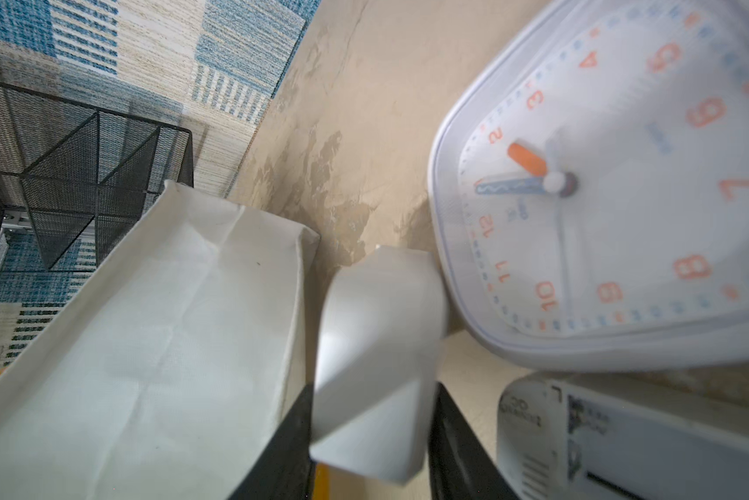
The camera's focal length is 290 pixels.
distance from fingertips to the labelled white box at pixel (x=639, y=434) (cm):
7.0
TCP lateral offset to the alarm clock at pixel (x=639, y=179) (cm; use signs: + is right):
6.4
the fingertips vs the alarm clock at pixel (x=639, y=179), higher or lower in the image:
lower
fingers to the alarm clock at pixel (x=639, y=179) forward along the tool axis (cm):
0.7
